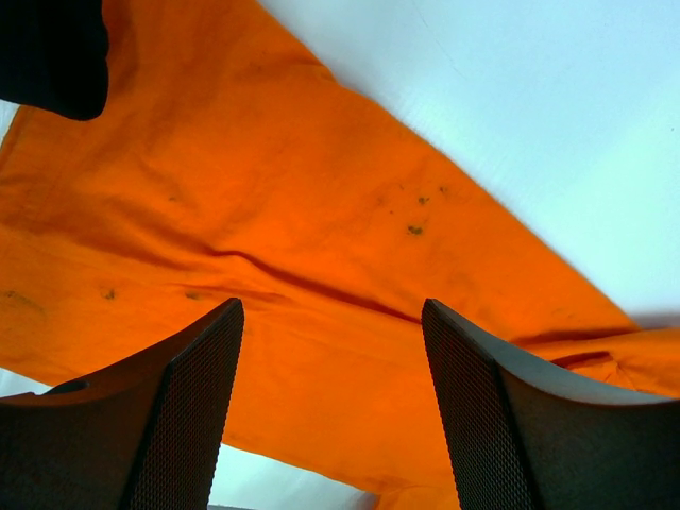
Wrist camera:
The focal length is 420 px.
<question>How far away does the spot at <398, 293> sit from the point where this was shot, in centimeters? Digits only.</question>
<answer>28.4</answer>
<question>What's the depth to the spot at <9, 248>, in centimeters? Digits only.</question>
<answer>22.3</answer>
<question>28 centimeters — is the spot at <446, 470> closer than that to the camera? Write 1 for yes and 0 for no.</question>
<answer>0</answer>
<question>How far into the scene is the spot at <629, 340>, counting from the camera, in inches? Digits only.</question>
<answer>13.3</answer>
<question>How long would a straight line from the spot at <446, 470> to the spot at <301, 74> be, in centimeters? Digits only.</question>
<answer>38.4</answer>
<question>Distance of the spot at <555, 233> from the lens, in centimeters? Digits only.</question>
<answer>28.6</answer>
